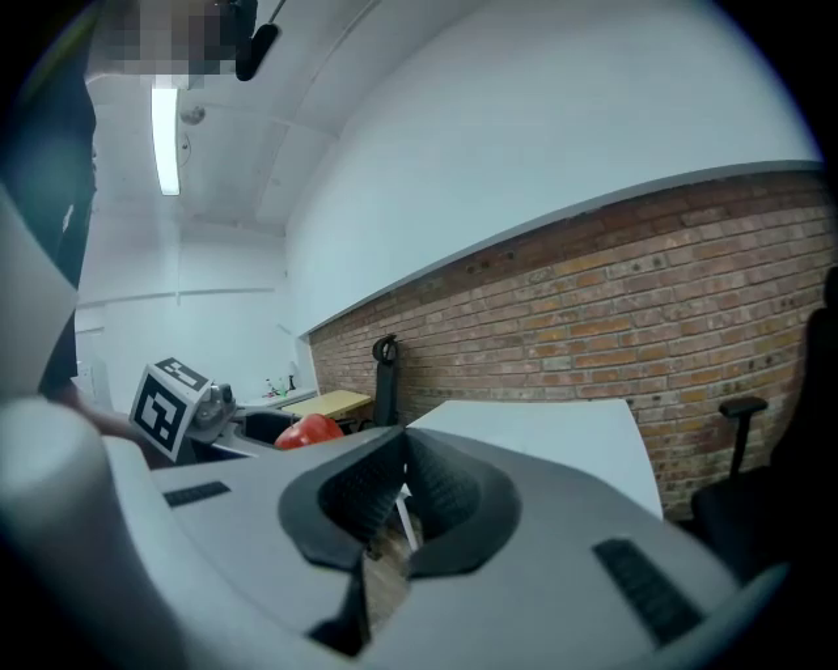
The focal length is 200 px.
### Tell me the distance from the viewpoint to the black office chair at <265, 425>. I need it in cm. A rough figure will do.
20 cm

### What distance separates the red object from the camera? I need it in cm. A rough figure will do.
18 cm

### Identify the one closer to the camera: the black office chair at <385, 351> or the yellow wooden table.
The black office chair

